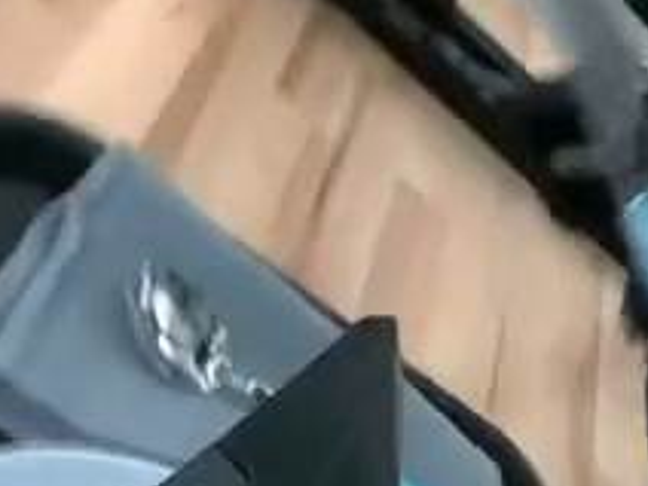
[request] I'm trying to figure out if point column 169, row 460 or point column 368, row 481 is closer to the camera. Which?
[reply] point column 368, row 481
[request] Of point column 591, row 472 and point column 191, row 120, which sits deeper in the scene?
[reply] point column 591, row 472
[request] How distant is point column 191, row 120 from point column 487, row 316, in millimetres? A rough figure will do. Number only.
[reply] 202
